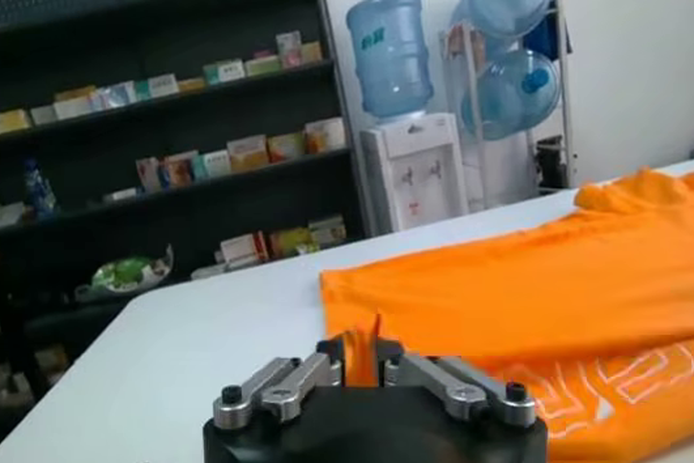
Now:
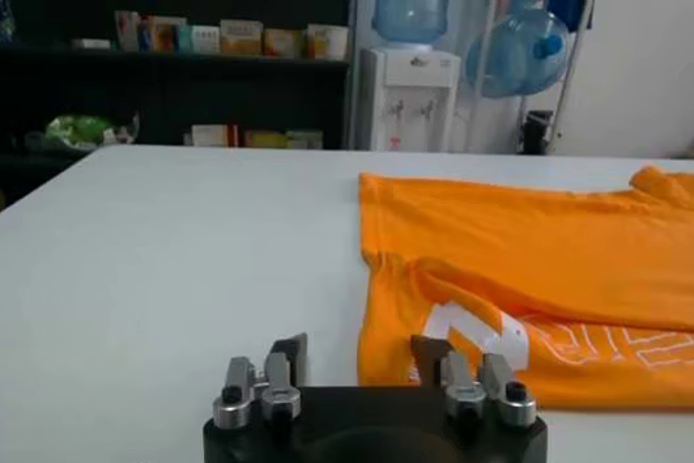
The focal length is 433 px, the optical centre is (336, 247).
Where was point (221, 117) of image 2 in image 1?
[245, 227]
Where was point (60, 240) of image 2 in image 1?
[103, 411]
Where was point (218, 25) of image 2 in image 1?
[226, 147]
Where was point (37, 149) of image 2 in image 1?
[86, 301]
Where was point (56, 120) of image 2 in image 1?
[100, 271]
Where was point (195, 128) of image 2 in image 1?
[223, 244]
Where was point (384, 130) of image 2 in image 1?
[401, 198]
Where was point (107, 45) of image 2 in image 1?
[134, 192]
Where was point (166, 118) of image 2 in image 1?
[195, 242]
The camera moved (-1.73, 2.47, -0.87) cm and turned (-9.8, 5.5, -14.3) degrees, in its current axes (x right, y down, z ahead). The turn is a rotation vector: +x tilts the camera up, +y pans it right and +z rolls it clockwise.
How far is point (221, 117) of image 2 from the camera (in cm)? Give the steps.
In image 1: (245, 227)
Lens distortion: small
Corrected for the turn = (245, 227) rotated by (9.8, -5.5, 14.3) degrees = (215, 122)
Disparity in x = 215 - 221 = -6 px, too small to triangulate
Depth by eye ≈ 174.8 cm
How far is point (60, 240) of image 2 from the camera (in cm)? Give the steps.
In image 1: (103, 411)
Lens distortion: small
Corrected for the turn = (103, 411) rotated by (9.8, -5.5, 14.3) degrees = (31, 271)
Disparity in y = 271 - 240 = 31 px
Pixels from centre = 271 - 247 = 24 px
Depth = (focal length · move down - pixels from centre · move ahead) / disparity = (433 · 2.47 - 24 · (-0.87)) / 31 = (1069.51 - (-20.88)) / 31 = 1090.39 / 31 = 35.2 cm
